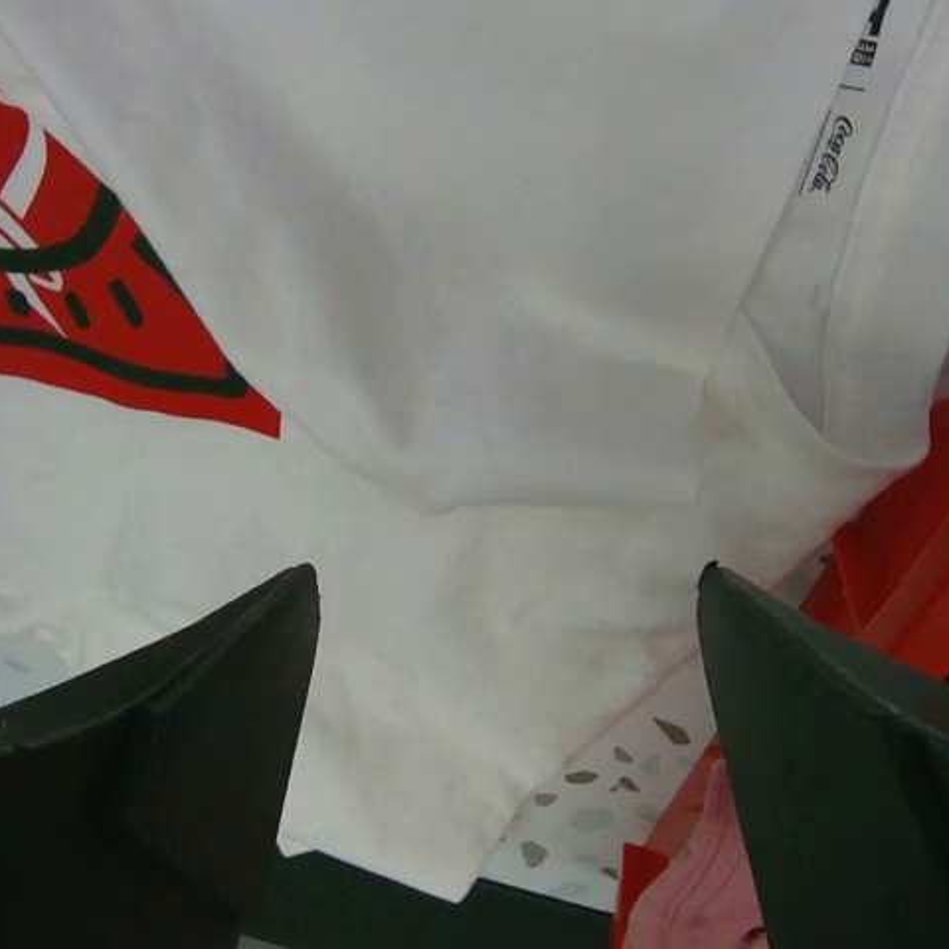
<question>L/R offset to the white cloth at (469, 228) from the tips?</question>
<answer>1.0 cm to the left</answer>
<question>Distance the end effector must still advance to draw level with the white cloth at (469, 228)?
1) 6.6 cm 2) 9.6 cm</question>
<answer>2</answer>
